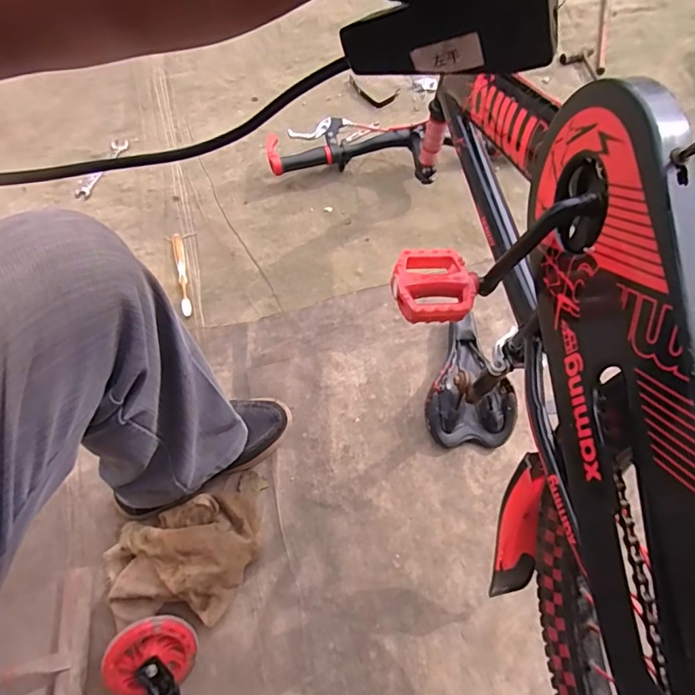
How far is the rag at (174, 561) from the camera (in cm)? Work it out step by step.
Endpoints: (103, 553), (259, 552)
Physical span: about 21.2 cm
Span in pixels = sqrt((259 - 103)^2 + (553 - 552)^2) = 156 px
Focal length: about 500 px
Depth = focal length * physical span / span in pixels = 500 * 21.2 / 156 = 67.9 cm
